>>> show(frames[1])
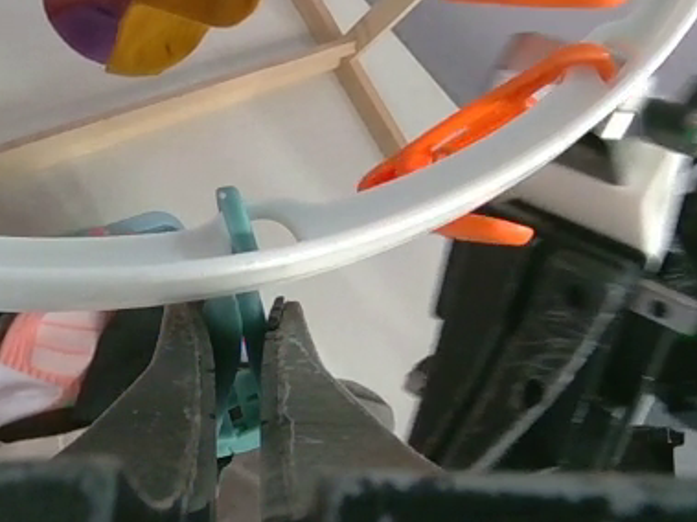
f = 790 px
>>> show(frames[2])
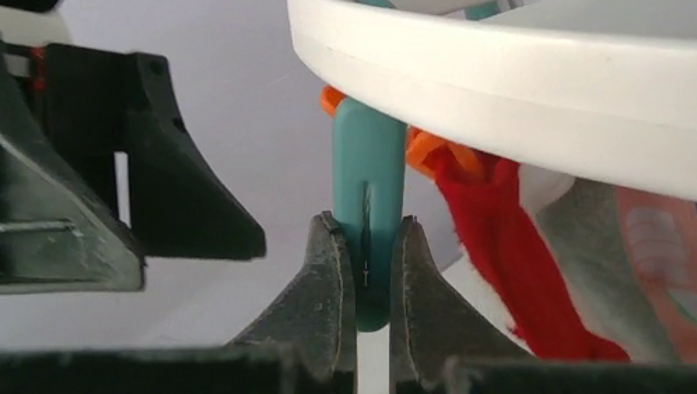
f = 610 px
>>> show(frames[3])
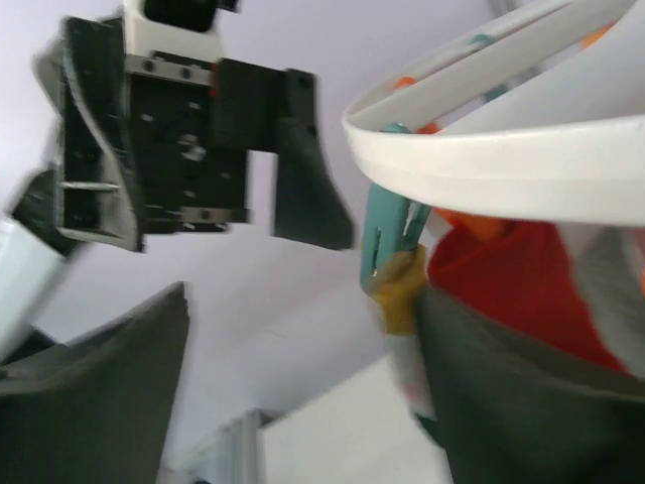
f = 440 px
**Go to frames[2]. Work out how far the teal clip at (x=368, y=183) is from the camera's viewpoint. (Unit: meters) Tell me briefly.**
0.122 metres from the camera.

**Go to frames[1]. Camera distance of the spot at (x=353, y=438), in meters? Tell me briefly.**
I'd say 0.086 metres.

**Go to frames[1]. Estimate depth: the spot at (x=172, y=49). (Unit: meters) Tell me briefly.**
0.440 metres.

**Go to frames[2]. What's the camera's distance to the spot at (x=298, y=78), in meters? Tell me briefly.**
Around 0.733 metres.

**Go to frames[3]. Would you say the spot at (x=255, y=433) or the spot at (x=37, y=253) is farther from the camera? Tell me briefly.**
Farther: the spot at (x=255, y=433)

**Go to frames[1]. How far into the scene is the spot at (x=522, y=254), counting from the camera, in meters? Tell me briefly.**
About 0.256 metres.

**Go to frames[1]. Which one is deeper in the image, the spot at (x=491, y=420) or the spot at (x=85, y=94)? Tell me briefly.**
Probably the spot at (x=85, y=94).

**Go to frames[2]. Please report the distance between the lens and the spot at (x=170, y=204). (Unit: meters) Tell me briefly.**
0.283 metres, roughly.

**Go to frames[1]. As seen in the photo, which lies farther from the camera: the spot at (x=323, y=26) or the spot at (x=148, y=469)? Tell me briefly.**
Farther: the spot at (x=323, y=26)

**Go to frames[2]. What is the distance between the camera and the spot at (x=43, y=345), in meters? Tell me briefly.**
0.723 metres or so.

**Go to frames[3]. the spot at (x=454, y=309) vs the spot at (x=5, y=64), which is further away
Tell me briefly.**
I think the spot at (x=5, y=64).

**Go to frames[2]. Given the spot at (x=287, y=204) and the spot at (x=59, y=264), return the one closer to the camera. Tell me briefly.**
The nearer one is the spot at (x=59, y=264).

